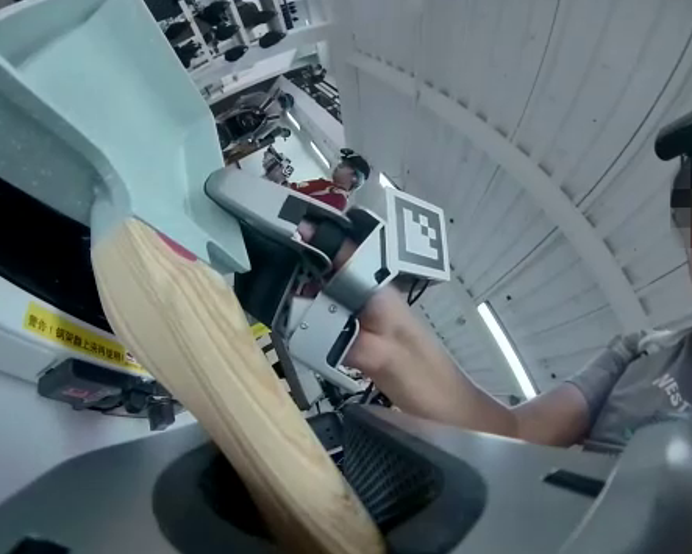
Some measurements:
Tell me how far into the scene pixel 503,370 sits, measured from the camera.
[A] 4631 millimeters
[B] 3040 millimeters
[B] 3040 millimeters
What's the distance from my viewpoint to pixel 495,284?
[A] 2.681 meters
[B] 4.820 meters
[A] 2.681 meters
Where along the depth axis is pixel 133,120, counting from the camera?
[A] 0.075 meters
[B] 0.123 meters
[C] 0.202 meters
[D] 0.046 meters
[B] 0.123 meters
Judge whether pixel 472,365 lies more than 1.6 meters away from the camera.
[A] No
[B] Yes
[B] Yes
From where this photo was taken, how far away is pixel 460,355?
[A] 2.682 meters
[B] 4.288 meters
[B] 4.288 meters
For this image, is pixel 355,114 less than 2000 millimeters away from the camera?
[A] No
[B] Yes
[A] No
